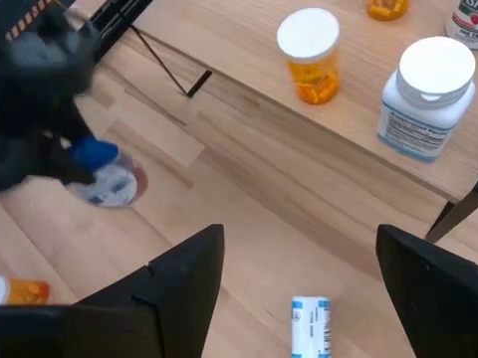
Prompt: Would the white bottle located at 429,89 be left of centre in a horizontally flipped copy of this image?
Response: yes

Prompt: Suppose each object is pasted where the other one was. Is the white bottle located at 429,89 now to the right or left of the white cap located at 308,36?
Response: left

